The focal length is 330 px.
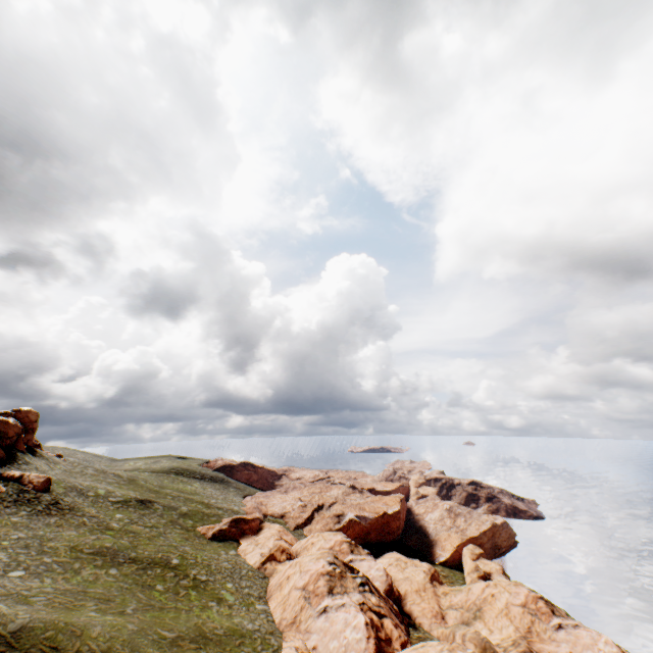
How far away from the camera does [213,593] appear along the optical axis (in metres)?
34.3

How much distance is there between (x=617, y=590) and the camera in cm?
6103

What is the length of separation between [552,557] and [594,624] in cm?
2630

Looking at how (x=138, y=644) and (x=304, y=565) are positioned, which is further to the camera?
(x=304, y=565)

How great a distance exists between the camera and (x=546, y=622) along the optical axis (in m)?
39.0

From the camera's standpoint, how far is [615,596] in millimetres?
59000

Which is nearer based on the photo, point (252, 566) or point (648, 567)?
point (252, 566)

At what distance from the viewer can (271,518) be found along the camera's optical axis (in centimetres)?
6981

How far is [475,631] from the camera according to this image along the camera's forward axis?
36625 millimetres

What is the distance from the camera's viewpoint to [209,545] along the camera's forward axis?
48.4 m

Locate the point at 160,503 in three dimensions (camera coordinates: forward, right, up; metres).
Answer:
(56.75, -28.82, -30.77)

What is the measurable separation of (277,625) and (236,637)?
219 inches

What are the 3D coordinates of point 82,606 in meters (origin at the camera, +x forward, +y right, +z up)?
(24.94, -18.66, -21.39)

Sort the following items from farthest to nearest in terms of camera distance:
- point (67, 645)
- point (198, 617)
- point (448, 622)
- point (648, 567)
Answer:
point (648, 567) → point (448, 622) → point (198, 617) → point (67, 645)

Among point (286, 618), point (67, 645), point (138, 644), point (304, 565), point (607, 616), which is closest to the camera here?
point (67, 645)

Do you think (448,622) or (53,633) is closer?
(53,633)

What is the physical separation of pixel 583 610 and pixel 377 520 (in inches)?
1428

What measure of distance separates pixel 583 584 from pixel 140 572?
259 feet

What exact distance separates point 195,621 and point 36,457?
43.6 meters

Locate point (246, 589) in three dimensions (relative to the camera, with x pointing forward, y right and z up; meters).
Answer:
(37.03, -9.08, -29.80)

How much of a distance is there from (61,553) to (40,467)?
78.9ft

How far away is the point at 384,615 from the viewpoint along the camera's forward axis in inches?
1235

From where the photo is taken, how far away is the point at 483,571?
60469mm
